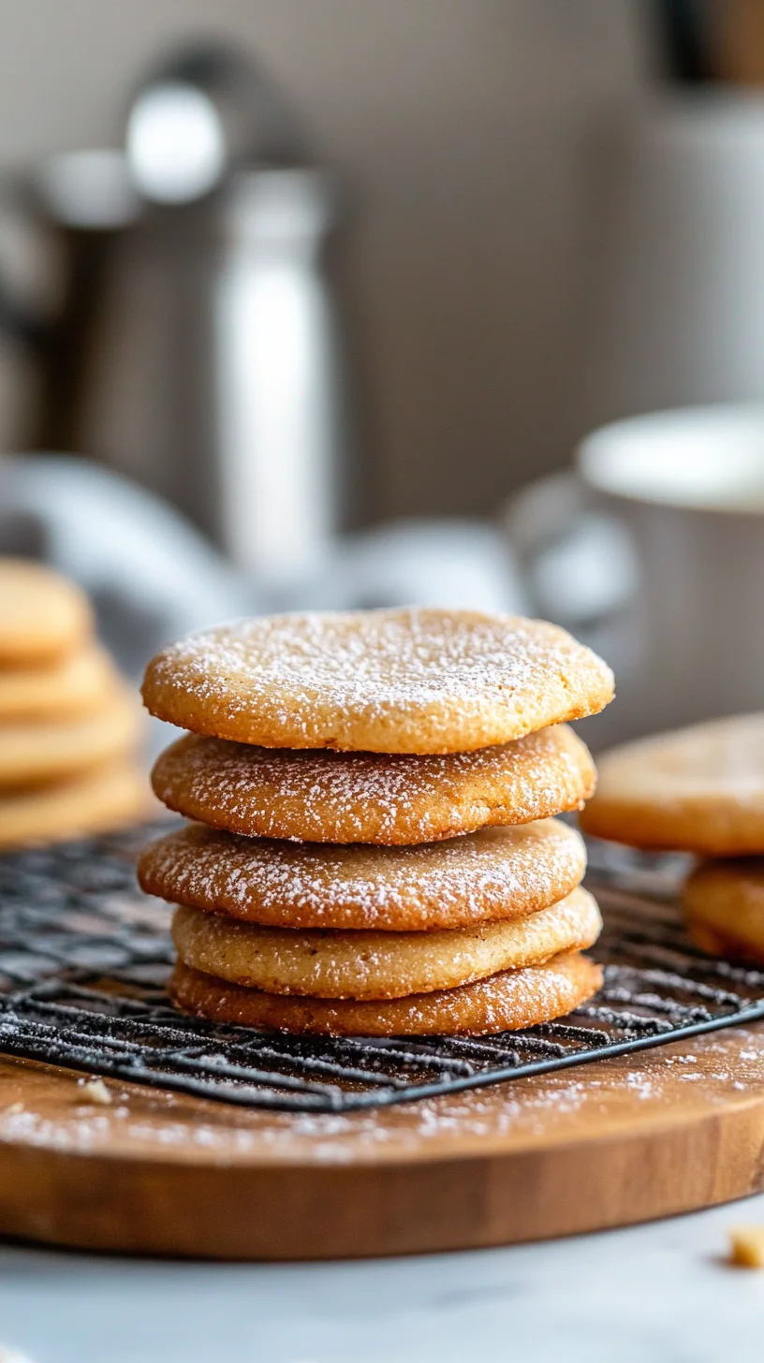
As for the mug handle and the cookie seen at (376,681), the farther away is the mug handle.
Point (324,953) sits 442mm from the camera.
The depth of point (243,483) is 892mm.
